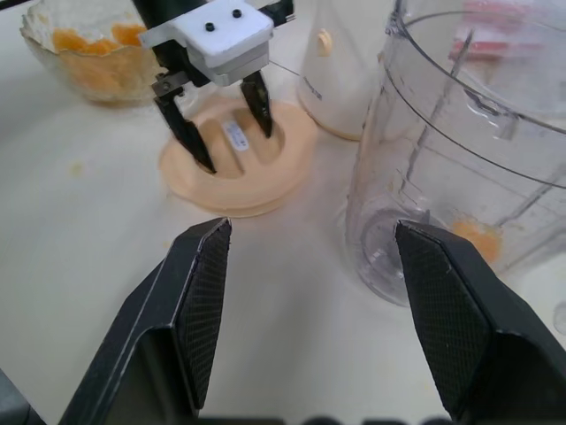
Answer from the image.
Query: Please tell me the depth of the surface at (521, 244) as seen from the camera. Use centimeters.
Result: About 16.1 cm.
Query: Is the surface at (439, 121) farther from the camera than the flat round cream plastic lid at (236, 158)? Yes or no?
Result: No.
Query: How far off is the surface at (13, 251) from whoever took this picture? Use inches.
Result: About 10.1 in.
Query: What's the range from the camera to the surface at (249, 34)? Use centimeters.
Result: About 19.0 cm.
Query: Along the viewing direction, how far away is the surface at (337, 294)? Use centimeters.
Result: About 25.5 cm.
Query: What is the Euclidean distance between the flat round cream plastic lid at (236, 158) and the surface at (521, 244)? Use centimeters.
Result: About 21.5 cm.
